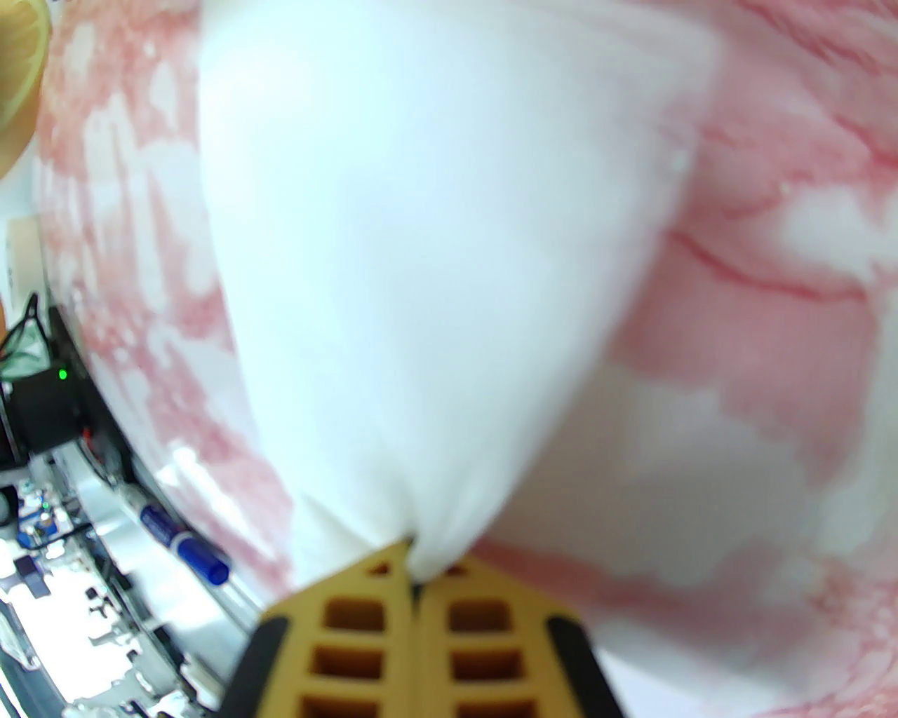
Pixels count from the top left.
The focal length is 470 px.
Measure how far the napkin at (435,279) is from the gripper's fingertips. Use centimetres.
6.0

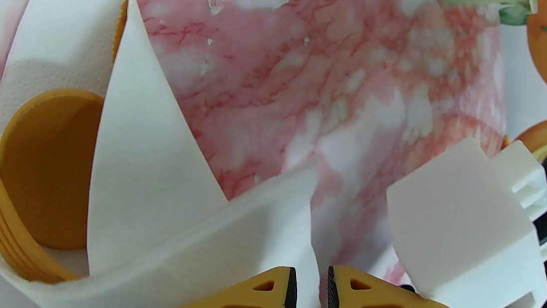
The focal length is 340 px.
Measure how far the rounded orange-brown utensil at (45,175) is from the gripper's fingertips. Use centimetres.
7.4

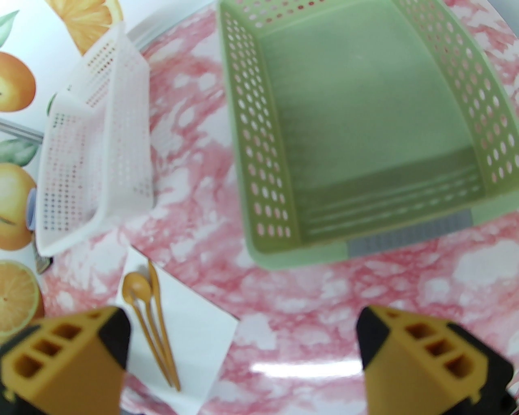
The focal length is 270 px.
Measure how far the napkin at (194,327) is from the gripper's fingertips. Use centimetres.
23.0

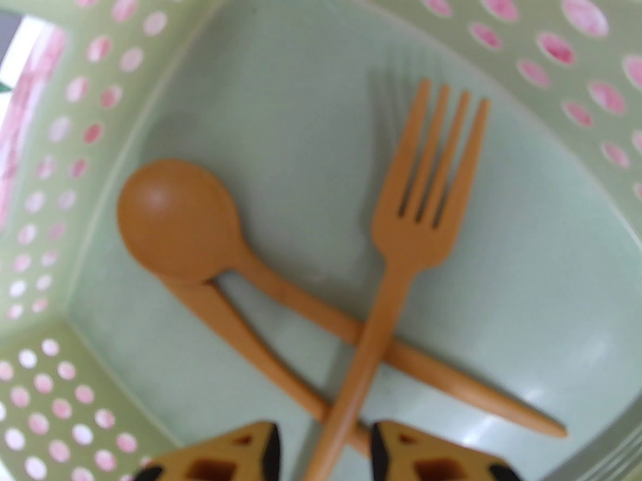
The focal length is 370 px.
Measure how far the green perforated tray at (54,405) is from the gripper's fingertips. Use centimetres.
11.9

